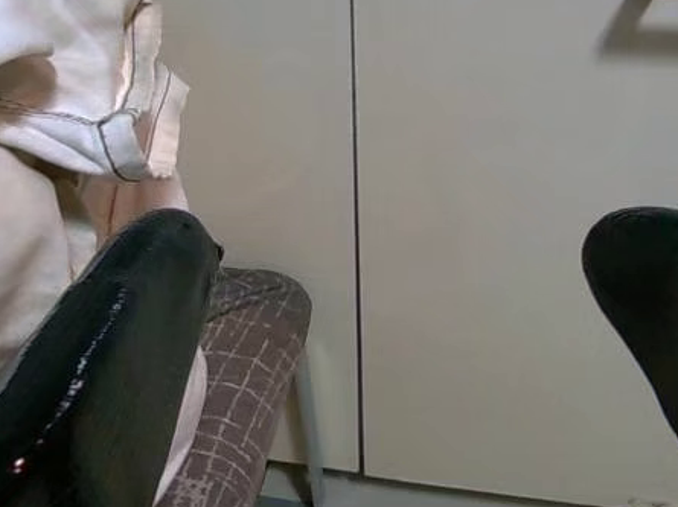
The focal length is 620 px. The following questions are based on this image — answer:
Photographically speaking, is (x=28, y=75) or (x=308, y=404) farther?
(x=308, y=404)

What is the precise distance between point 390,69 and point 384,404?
40.9 centimetres

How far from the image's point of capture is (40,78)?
8.25 inches

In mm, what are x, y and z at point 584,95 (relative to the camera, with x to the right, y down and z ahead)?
(177, -114, 430)

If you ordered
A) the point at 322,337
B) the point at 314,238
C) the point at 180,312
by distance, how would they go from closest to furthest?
the point at 180,312 → the point at 314,238 → the point at 322,337

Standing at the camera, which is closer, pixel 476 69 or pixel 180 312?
pixel 180 312

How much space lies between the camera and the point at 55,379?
0.202 ft

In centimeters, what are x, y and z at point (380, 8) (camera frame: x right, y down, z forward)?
(2.9, -17.4, 42.3)

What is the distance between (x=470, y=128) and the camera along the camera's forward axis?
18.42 inches

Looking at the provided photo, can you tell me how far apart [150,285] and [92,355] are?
0.014m

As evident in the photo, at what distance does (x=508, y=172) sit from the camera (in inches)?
19.09

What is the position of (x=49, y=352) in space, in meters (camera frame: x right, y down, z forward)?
(-0.029, 0.010, 0.064)

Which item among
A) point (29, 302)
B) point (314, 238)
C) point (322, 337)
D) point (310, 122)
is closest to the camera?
point (29, 302)

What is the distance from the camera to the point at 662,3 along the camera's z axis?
0.379m

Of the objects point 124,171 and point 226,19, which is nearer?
point 124,171

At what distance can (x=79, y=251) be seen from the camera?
0.232 m

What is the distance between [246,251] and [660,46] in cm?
39.6

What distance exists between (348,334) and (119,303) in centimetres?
58.6

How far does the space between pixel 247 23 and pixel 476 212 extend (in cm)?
23.9

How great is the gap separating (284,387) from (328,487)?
39.6 centimetres

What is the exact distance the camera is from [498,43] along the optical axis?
420 millimetres

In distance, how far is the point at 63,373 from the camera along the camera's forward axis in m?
0.062

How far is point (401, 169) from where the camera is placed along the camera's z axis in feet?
1.656
